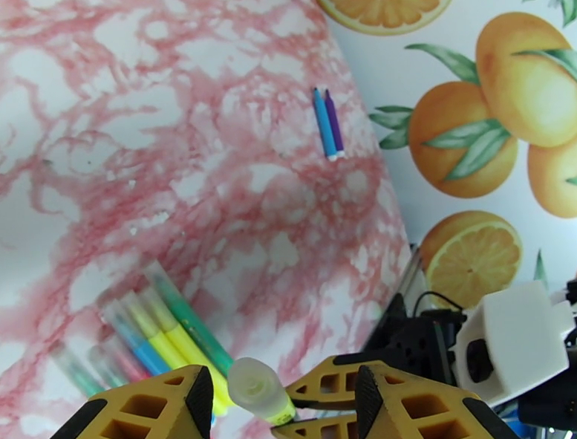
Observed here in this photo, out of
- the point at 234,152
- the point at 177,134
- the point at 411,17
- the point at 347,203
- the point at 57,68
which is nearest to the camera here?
the point at 57,68

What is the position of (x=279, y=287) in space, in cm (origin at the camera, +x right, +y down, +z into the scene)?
(-0.9, 7.2, 33.1)

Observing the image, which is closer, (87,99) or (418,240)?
(87,99)

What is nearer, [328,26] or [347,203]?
[347,203]

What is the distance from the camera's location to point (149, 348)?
19.4 cm

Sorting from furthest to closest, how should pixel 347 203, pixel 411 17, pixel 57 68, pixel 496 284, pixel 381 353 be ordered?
pixel 496 284 → pixel 411 17 → pixel 347 203 → pixel 57 68 → pixel 381 353

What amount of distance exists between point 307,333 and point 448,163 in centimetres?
51.2

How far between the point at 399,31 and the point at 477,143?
304 mm

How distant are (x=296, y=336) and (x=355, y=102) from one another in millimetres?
468

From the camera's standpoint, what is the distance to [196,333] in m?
0.228

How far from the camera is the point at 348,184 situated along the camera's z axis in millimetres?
498

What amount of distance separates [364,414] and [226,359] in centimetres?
18.9

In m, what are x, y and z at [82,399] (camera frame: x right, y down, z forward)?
(-0.142, 0.123, 0.150)

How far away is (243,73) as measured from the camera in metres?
0.350

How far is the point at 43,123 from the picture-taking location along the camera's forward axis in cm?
16.4

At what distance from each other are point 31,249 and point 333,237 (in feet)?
1.191

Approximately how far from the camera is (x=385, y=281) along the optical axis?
0.549 metres

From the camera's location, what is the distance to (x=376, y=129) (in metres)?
0.707

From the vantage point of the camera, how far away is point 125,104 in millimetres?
224

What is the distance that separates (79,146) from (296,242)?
0.255 meters

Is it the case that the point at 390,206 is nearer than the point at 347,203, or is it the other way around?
the point at 347,203

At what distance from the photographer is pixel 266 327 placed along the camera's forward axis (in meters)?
0.304

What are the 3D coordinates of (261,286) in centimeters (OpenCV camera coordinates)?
(-2.7, 6.6, 31.0)
